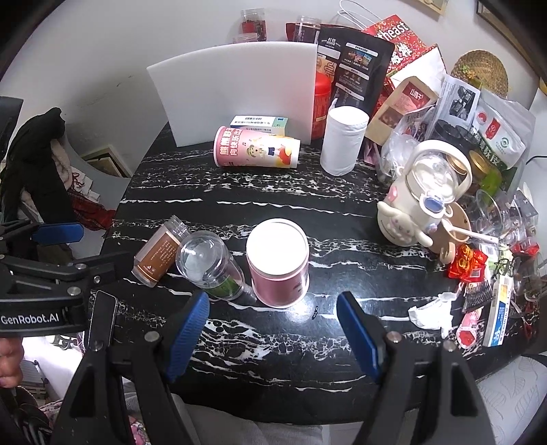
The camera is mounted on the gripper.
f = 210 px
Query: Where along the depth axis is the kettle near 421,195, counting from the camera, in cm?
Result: Roughly 21.5cm.
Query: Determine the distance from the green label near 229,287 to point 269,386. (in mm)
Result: 162mm
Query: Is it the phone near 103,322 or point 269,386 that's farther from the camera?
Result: The phone near 103,322 is more distant.
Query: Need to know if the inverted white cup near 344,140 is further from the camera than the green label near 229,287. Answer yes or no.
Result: Yes.
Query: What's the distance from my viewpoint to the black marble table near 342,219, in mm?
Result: It's roughly 363mm from the lens.
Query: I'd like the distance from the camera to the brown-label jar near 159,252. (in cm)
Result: It's roughly 29.6cm from the lens.
